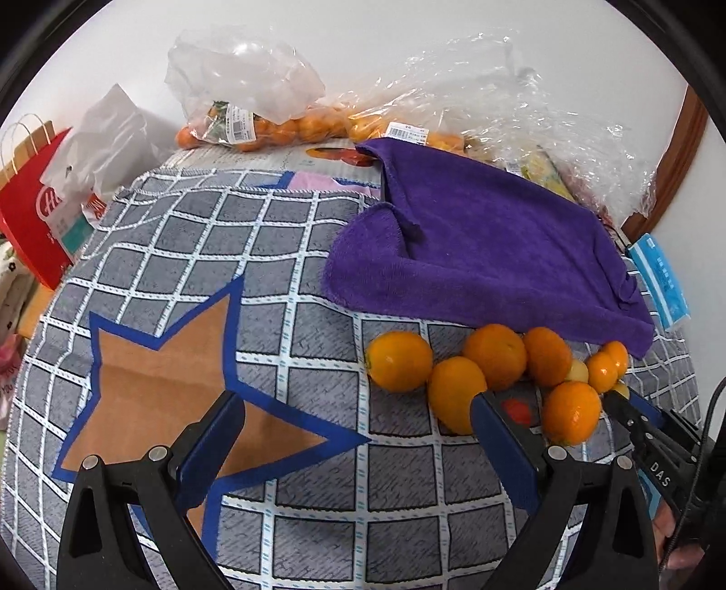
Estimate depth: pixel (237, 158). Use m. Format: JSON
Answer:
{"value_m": 0.272}
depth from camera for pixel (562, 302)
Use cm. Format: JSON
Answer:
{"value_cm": 16.2}
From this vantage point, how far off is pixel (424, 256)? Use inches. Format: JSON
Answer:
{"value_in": 8.1}
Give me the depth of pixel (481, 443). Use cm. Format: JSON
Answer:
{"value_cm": 9.6}
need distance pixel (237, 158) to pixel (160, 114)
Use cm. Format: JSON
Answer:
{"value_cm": 28.6}
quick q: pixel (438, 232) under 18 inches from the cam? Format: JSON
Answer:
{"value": true}
